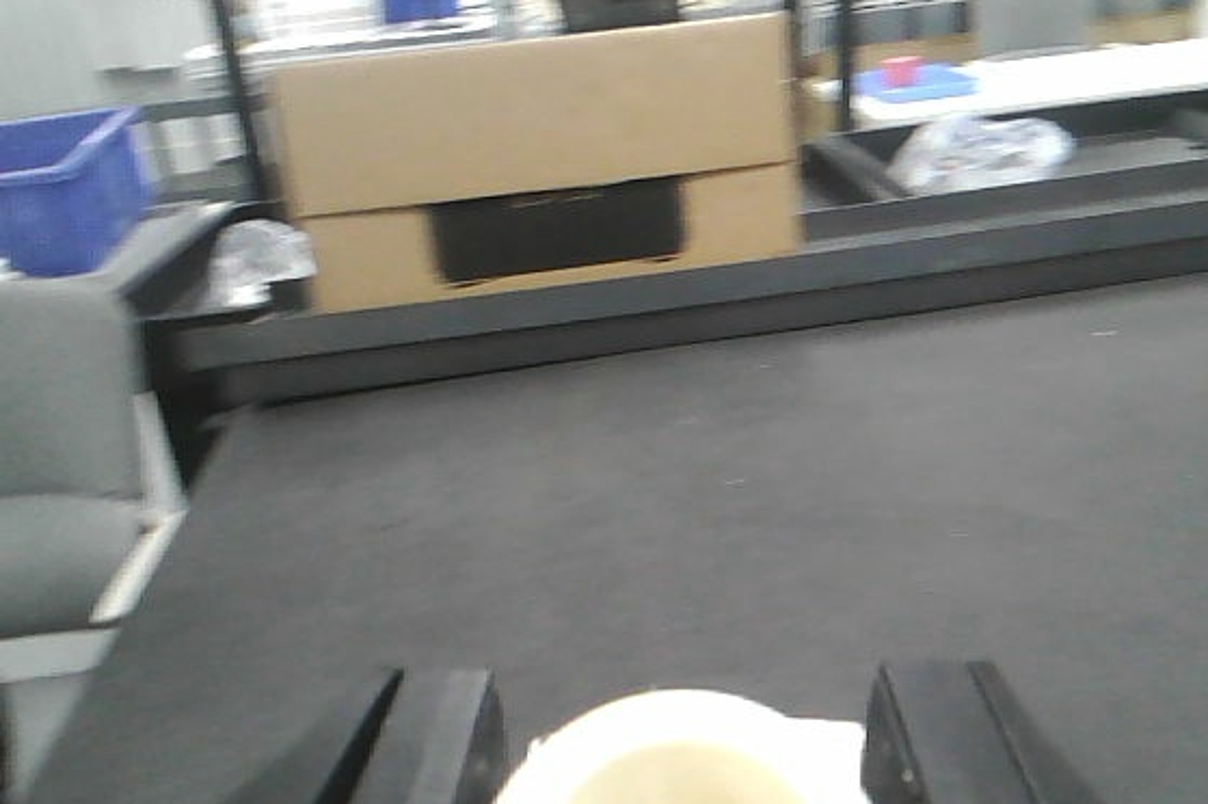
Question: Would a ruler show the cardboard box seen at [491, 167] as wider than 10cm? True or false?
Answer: true

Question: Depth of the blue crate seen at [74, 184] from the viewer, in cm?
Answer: about 149.0cm

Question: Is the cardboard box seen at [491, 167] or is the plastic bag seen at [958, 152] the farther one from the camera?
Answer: the plastic bag

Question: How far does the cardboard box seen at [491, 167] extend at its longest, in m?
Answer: about 0.457m

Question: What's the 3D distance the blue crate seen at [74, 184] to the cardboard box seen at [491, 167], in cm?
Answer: about 83.9cm

